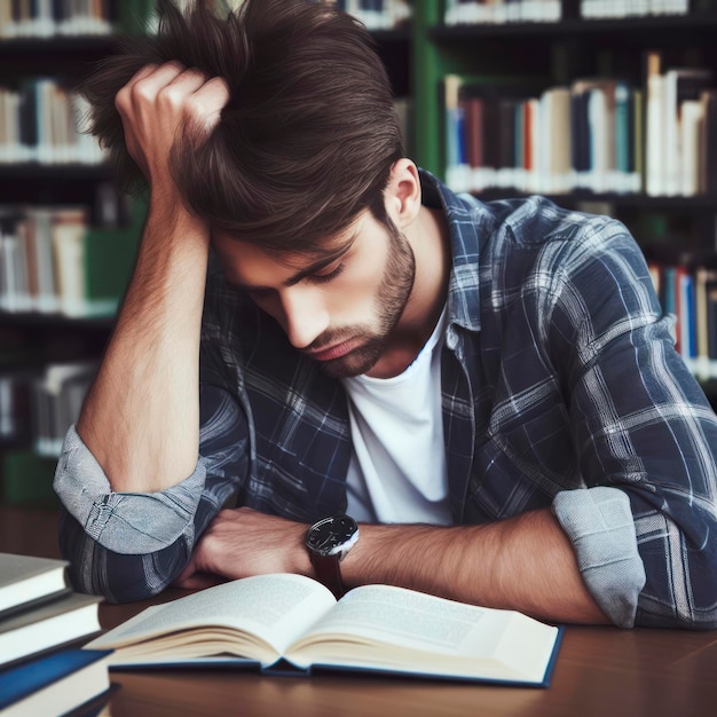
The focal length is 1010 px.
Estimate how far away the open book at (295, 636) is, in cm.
84.0
